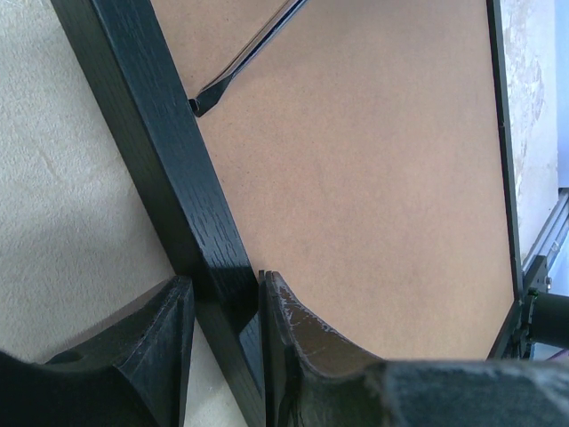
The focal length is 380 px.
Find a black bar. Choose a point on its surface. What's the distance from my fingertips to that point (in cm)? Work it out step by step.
Where the fingertips would meet: pixel (228, 282), depth ≈ 14.8 cm
Black bar: pixel (113, 30), depth ≈ 10.8 cm
Forward = object depth − fingertip depth = 10.8 − 14.8 = -4.0 cm
Right of the fingertips ≈ -3.1 cm
Down from the fingertips ≈ -7.8 cm
Distance = √(forward² + right² + down²) = √((-4.0)² + (-3.1)² + (-7.8)²) = 9.3 cm
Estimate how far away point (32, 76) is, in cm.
11.6
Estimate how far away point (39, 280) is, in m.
0.121
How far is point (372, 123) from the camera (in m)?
0.216
